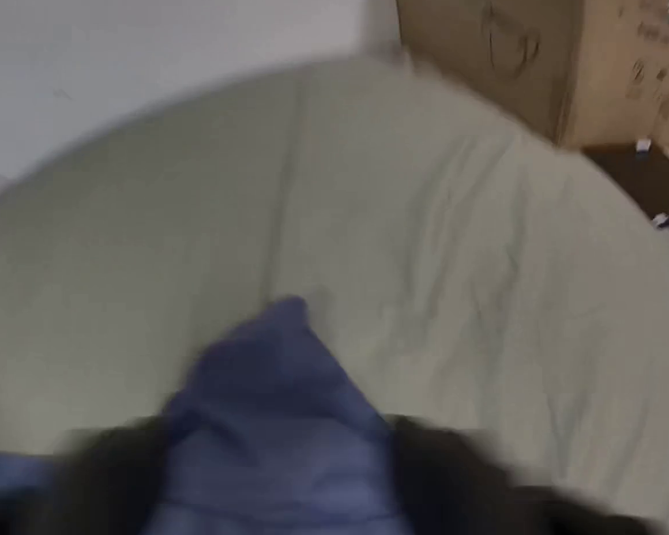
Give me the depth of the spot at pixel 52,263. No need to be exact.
13 inches
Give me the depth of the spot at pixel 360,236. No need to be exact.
12 inches
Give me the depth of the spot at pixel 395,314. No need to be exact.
10 inches
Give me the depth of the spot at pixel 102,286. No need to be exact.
11 inches
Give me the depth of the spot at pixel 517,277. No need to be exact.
10 inches
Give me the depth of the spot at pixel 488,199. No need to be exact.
13 inches
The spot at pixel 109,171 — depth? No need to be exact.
18 inches
